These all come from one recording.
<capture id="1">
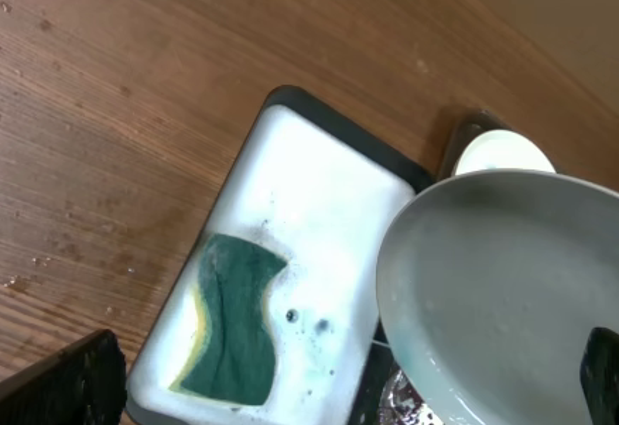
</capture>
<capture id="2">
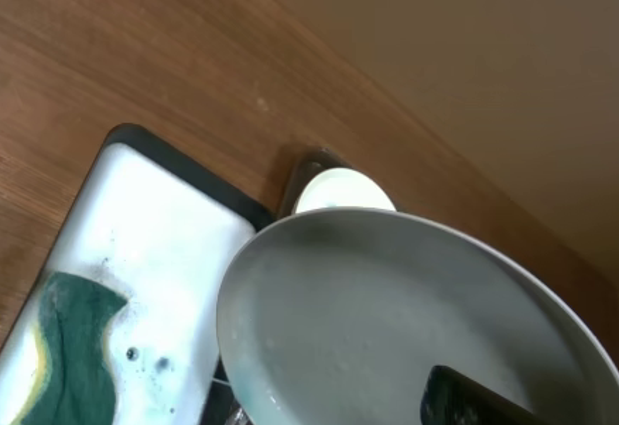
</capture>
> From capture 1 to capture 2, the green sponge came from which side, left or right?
right
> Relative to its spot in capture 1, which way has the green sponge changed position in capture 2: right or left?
left
